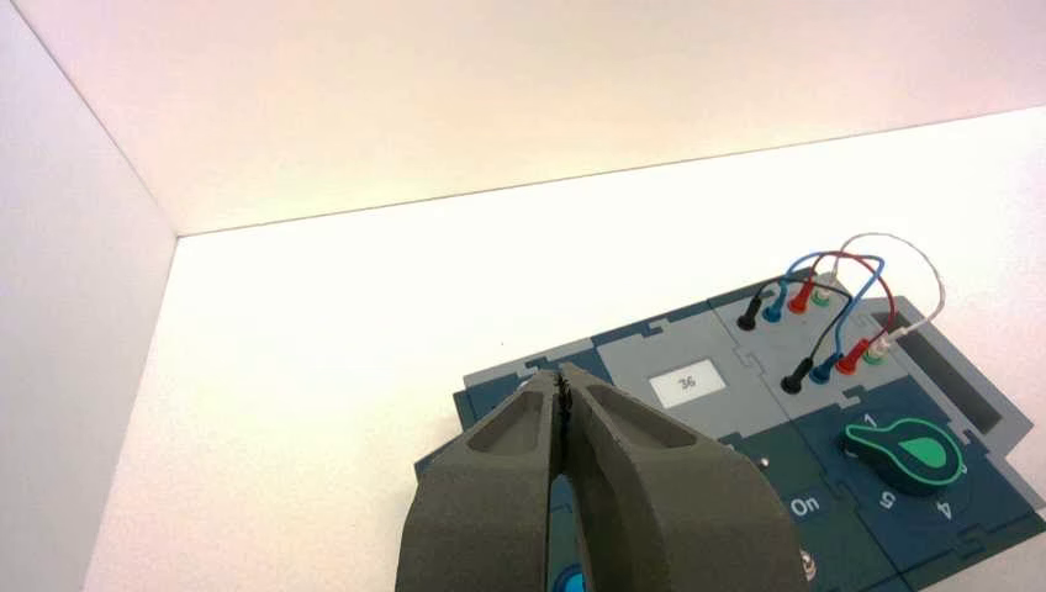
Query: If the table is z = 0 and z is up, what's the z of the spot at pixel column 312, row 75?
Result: 16.6 cm
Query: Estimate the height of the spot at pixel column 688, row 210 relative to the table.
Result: 0.0 cm
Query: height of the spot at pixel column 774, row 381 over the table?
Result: 8.7 cm
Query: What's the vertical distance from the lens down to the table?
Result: 42.6 cm
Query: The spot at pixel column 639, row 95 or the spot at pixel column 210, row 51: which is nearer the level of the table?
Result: the spot at pixel column 639, row 95
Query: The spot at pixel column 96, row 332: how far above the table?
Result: 6.8 cm
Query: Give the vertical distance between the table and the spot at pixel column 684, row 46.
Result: 14.4 cm
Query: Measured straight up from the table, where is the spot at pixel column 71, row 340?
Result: 8.7 cm
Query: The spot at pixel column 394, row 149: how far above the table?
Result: 7.3 cm
